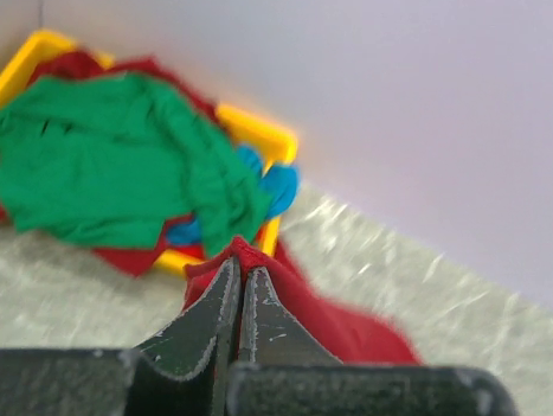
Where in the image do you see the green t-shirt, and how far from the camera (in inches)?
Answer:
114,155, 21 inches
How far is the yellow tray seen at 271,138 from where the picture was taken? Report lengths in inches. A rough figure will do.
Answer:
Approximately 26 inches.
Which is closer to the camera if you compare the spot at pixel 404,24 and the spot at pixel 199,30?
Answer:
The spot at pixel 404,24.
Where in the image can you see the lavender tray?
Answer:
No lavender tray in view.
